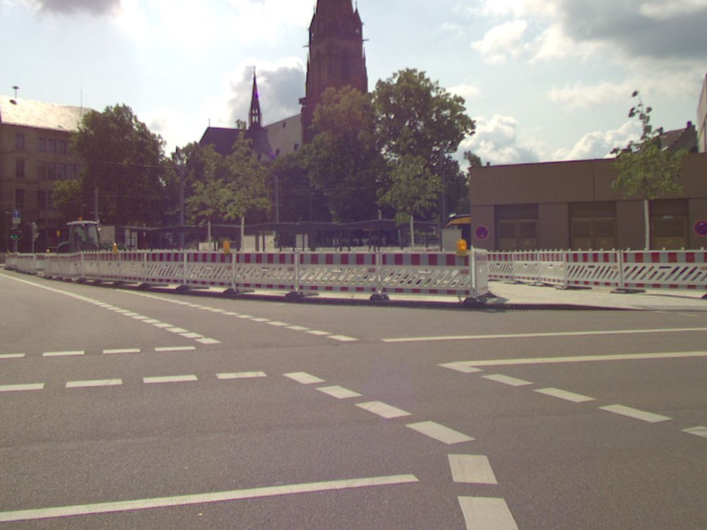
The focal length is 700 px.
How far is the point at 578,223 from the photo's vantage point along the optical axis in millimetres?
30381

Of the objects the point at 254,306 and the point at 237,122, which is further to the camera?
the point at 237,122

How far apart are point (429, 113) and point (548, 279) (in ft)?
193

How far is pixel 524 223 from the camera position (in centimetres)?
3121

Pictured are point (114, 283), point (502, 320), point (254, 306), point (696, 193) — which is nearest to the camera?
point (502, 320)

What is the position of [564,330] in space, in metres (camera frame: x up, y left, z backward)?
(-0.92, -3.08, -10.90)

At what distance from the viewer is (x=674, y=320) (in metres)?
12.7

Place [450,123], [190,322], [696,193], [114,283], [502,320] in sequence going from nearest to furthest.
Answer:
[190,322] < [502,320] < [114,283] < [696,193] < [450,123]

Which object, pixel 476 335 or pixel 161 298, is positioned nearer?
pixel 476 335

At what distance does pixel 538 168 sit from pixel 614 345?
22231 millimetres

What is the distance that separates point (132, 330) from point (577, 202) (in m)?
23.3

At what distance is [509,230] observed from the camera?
103ft

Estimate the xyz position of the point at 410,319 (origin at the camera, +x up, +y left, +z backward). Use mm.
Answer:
(-918, -977, -12625)

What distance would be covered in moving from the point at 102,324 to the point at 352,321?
421 cm

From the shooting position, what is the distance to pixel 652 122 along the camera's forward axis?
22336mm

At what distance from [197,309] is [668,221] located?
70.2ft

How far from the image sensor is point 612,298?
17205 mm

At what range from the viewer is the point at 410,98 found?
76277 millimetres

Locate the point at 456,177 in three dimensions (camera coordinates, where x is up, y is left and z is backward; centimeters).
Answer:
(944, -1117, -7886)

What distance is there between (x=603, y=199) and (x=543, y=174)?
2527 millimetres

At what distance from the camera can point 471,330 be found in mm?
10916

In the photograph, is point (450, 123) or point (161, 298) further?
point (450, 123)

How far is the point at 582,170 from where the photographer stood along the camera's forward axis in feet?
98.0
